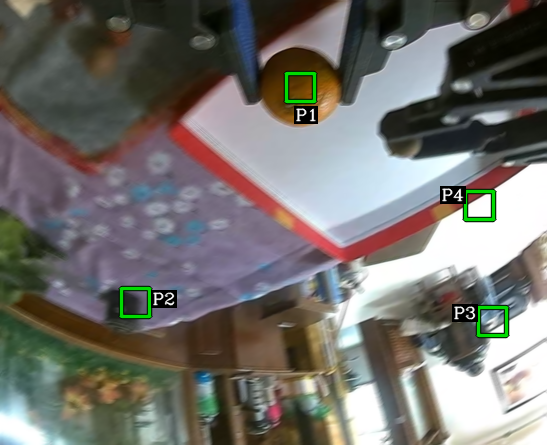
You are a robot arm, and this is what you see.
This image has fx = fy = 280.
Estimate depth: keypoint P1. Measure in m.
Keypoint P1 is at a depth of 0.10m.
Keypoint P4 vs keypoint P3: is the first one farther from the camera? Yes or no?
No.
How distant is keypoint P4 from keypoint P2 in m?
From keypoint P2 to keypoint P4 it is 2.19m.
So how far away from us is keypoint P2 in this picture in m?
The distance between the lens and keypoint P2 is 0.44m.
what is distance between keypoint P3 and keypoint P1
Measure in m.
Keypoint P3 and keypoint P1 are 3.74m apart.
